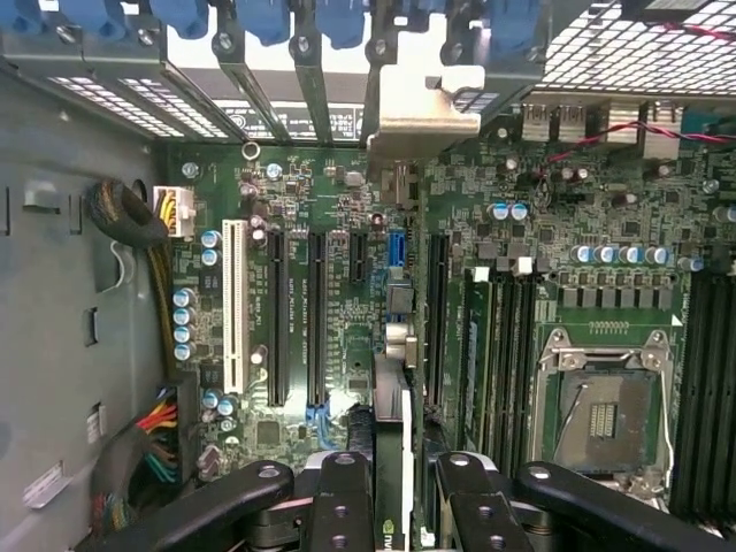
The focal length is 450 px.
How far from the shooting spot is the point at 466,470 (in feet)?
0.330

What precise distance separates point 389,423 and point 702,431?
219mm

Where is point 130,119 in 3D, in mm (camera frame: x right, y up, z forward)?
(-92, 63, 175)

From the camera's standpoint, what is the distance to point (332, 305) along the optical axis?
23.5 cm

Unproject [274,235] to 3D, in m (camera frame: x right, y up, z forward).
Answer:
(-0.045, 0.023, 0.221)

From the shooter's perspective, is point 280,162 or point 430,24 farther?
point 280,162

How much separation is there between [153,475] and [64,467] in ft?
0.183

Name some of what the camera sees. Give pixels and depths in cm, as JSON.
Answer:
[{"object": "gpu", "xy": [392, 401], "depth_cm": 13.5}, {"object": "motherboard", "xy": [334, 208], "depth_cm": 23.0}]

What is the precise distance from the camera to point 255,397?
9.35 inches

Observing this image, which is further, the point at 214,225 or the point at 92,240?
the point at 214,225

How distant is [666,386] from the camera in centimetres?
24.6

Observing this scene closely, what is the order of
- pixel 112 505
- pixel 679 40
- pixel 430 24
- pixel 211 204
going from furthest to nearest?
pixel 211 204 → pixel 112 505 → pixel 679 40 → pixel 430 24

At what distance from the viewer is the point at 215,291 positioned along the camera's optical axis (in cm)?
22.8

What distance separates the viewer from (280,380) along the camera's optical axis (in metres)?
0.234

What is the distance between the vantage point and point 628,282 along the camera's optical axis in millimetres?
240

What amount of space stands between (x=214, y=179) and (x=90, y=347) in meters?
0.098

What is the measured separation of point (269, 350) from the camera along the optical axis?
0.758 feet
